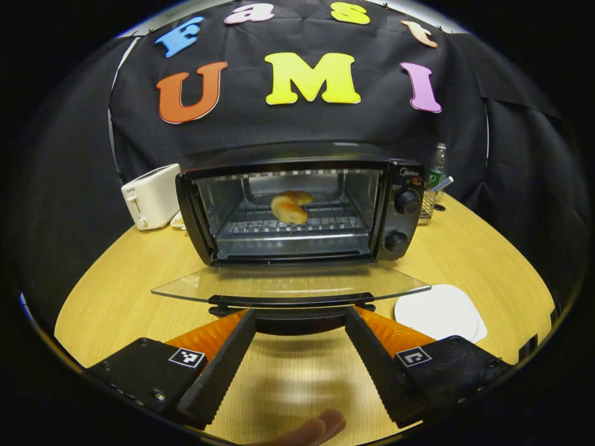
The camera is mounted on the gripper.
How much distance separates the camera from the door located at (290, 286)? Use a full sentence.
The range from the camera to the door located at (290, 286) is 11.3 inches.
Taking depth into account, what's the distance between the bread located at (289, 207) and the door located at (290, 286)? Use a full sentence.
The distance separating the bread located at (289, 207) and the door located at (290, 286) is roughly 5.7 inches.
I need the depth offset of the bread located at (289, 207) relative to the surface at (359, 334), please. Use a full sentence.
How much farther the bread located at (289, 207) is than the surface at (359, 334) from the camera: 8.7 inches.
